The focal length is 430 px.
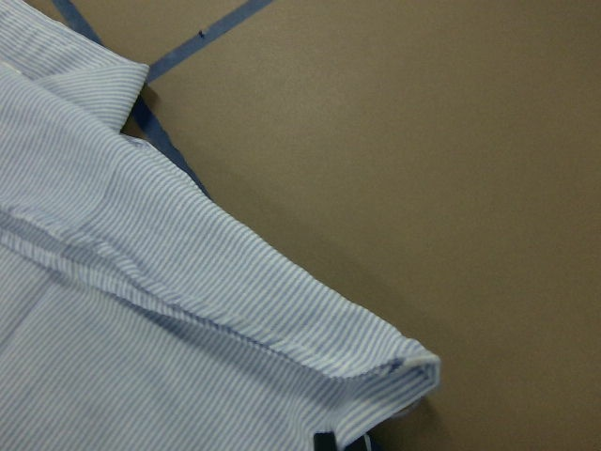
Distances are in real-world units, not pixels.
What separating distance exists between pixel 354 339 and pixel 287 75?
0.446 ft

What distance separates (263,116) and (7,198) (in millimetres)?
131

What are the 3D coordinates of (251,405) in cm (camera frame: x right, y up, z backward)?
(-2.1, -7.5, -17.9)

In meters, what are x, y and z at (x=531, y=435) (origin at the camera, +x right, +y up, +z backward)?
(0.088, -0.081, -0.165)

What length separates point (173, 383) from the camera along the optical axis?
18.5cm

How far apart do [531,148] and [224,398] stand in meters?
0.175

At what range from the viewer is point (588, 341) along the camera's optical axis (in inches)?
6.80

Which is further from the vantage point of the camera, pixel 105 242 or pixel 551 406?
pixel 105 242

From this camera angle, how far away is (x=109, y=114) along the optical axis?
0.213 metres

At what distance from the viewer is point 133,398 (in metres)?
0.186

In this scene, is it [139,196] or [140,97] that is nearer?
[139,196]

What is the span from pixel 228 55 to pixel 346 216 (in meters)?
0.110

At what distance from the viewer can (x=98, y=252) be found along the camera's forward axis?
20.1cm

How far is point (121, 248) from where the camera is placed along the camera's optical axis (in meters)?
0.201

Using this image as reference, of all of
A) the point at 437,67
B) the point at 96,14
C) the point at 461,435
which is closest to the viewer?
the point at 461,435

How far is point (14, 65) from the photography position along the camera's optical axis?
0.733 ft

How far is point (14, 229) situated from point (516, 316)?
231 millimetres

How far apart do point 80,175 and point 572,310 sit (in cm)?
22.9

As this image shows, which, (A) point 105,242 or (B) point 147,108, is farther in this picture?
(B) point 147,108

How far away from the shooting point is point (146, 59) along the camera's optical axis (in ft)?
0.773

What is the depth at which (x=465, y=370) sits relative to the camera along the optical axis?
0.174 metres

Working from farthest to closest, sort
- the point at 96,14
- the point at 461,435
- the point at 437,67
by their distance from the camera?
the point at 96,14 > the point at 437,67 > the point at 461,435

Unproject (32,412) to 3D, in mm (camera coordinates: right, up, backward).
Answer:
(-117, -82, -188)
